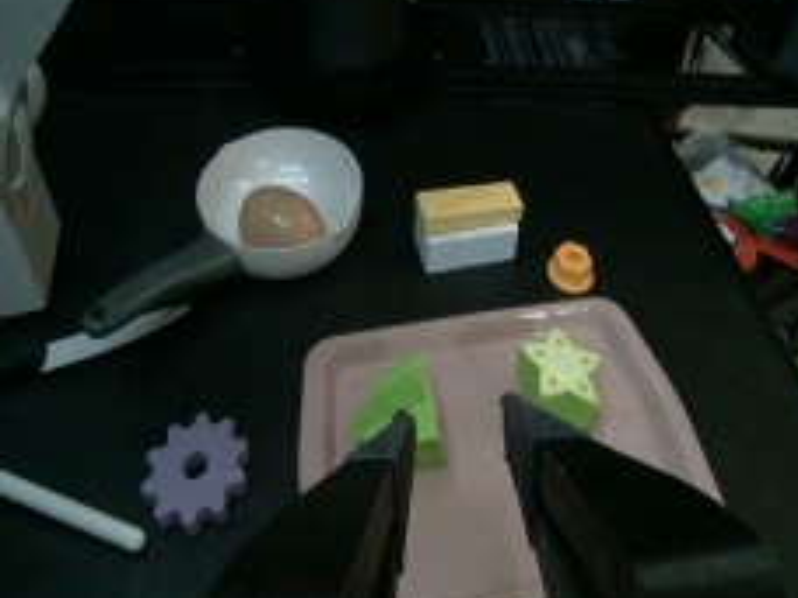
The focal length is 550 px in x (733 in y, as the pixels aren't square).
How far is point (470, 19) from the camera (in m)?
0.634
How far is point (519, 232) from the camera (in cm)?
43.7
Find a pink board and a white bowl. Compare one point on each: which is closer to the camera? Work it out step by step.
Pink board: at (628, 400), depth ~ 35.0 cm
White bowl: at (320, 173), depth ~ 44.1 cm
Depths: 35.0 < 44.1
Closer: pink board
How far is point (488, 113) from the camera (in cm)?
53.1
